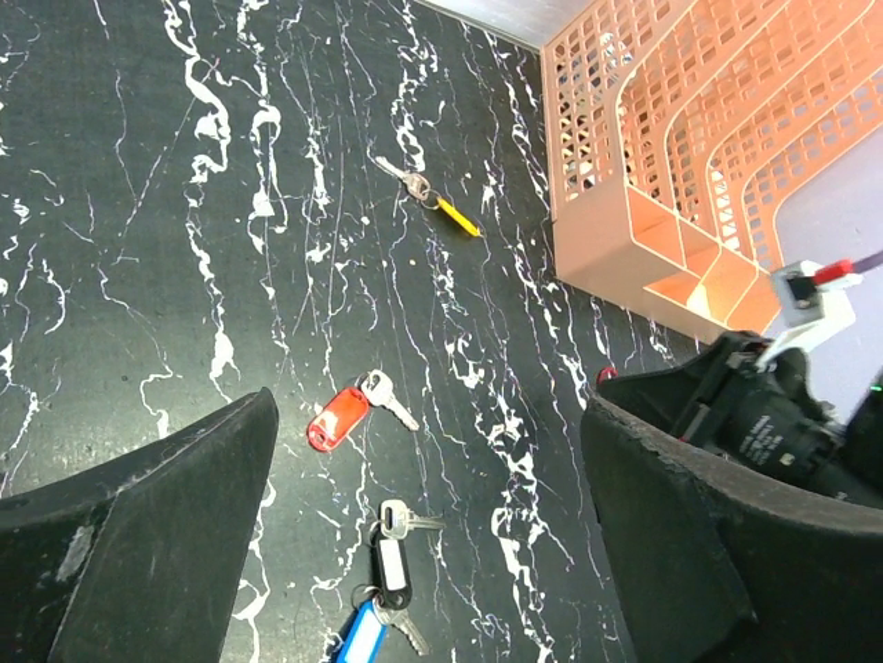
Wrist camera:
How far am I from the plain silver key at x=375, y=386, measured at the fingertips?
~22.8 centimeters.
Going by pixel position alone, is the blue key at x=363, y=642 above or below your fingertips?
Below.
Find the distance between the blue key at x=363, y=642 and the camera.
~31.0 centimeters.
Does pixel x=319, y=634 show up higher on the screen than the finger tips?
No.
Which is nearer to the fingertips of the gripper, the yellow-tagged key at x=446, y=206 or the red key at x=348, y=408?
The red key.
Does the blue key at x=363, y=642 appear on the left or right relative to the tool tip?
Left.
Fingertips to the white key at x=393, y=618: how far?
~23.7 centimeters.
